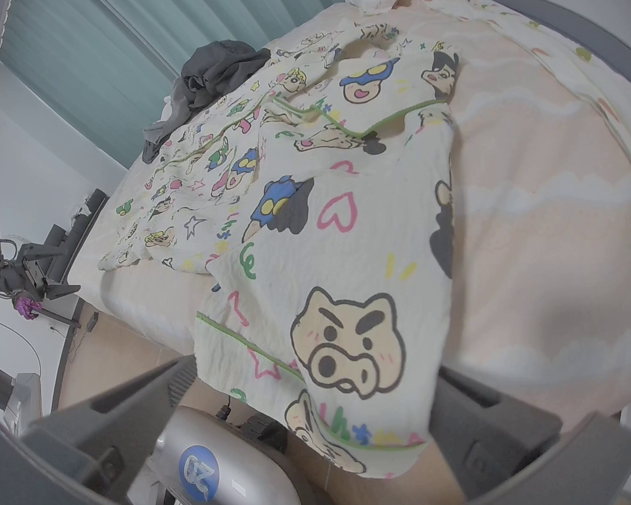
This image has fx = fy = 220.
(1) What's the depth of pixel (x=220, y=352) in this frame?
Solution: The range from the camera to pixel (x=220, y=352) is 12.0 centimeters.
(2) Depth of pixel (x=316, y=269) from the viewer?
Solution: Looking through the camera, pixel (x=316, y=269) is about 10.0 centimeters away.
(3) Find the distance between pixel (x=172, y=238) and the camera.
Solution: Pixel (x=172, y=238) is at a depth of 20.3 centimeters.
